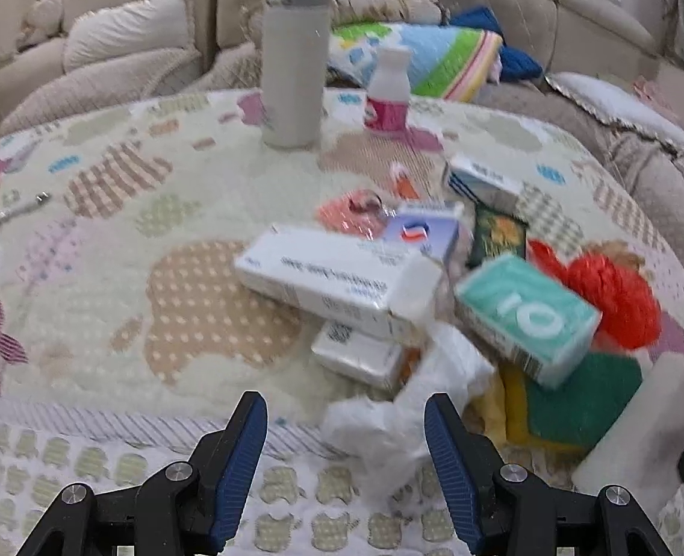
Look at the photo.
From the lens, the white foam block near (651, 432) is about 109 millimetres away.
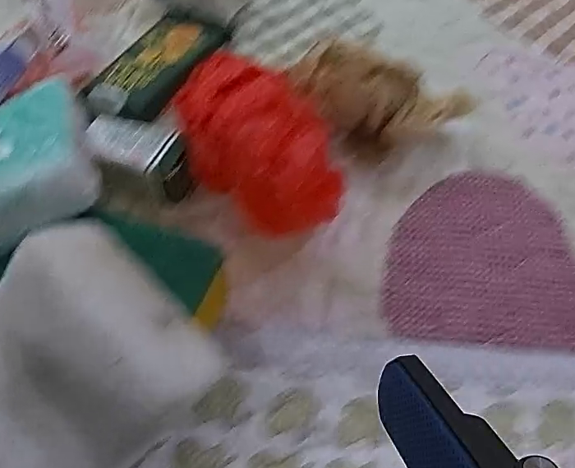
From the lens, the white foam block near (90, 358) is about 113 millimetres away.
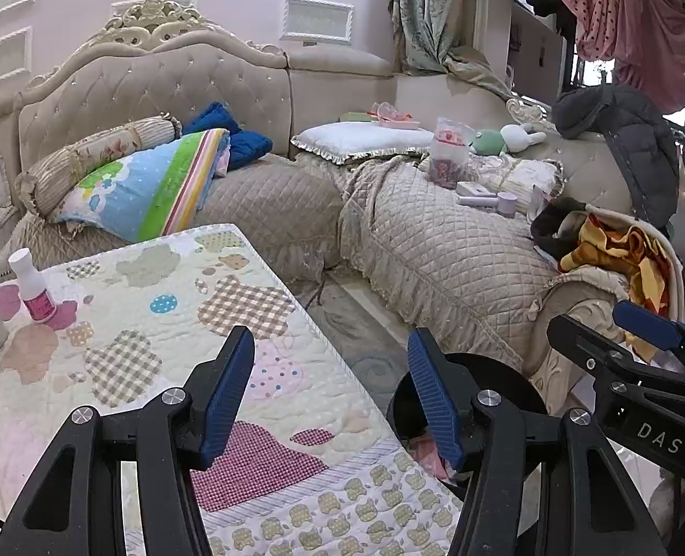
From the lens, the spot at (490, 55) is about 1423 millimetres away.
